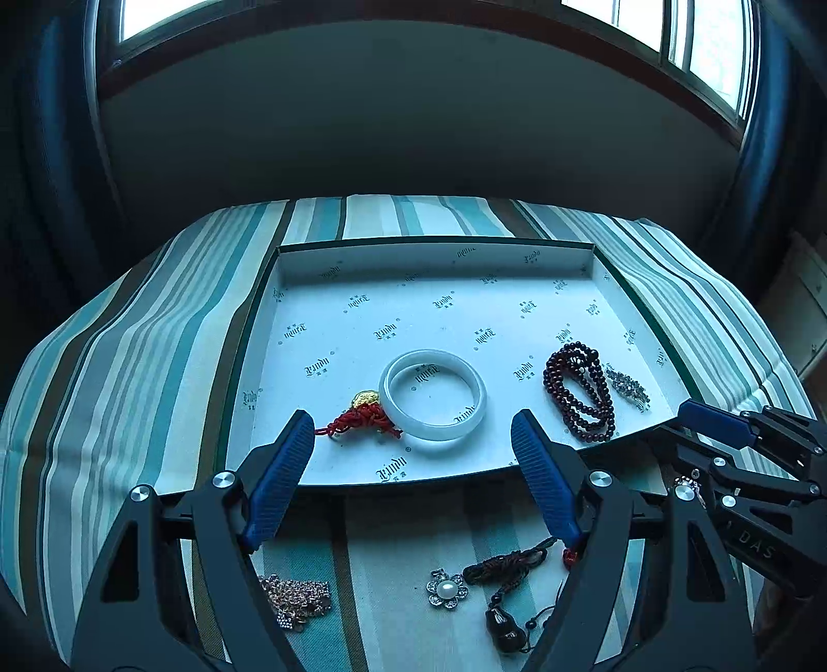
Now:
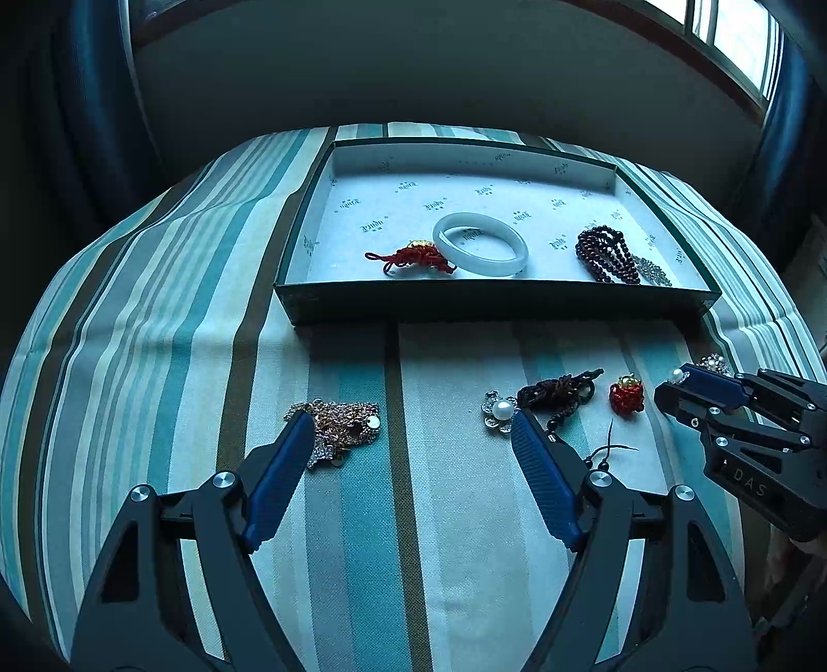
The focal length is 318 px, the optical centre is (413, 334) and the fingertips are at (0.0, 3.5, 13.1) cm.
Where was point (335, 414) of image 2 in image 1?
[291, 594]
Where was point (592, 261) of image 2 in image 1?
[560, 397]
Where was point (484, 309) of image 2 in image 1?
[431, 490]
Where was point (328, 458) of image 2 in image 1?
[289, 627]
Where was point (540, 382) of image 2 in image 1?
[486, 560]
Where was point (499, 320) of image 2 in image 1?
[450, 492]
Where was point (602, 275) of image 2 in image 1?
[570, 412]
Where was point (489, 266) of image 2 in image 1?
[438, 432]
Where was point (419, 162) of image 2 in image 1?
[373, 266]
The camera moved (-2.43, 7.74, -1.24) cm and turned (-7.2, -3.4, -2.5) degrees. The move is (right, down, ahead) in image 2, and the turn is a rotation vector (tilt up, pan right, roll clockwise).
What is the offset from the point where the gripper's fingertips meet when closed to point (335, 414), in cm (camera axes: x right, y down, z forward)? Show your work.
Same point in image 1: (291, 594)
Lens distortion: too large to triangulate
Estimated depth ≈ 14.6 cm
Right of the camera ≈ -3.7 cm
Down from the camera ≈ 3.8 cm
Offset = (right, down, depth) - fingertips = (-3.7, 3.8, 14.6) - (0.0, 3.5, 13.1) = (-3.7, 0.3, 1.5) cm
Between the fingers? maybe
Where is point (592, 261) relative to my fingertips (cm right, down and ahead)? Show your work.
Same point in image 1: (560, 397)
Lens distortion: too large to triangulate
Estimated depth ≈ 20.8 cm
Right of the camera ≈ 13.5 cm
Down from the camera ≈ -5.5 cm
Offset = (right, down, depth) - fingertips = (13.5, -5.5, 20.8) - (0.0, 3.5, 13.1) = (13.5, -9.0, 7.7) cm
Between the fingers? no
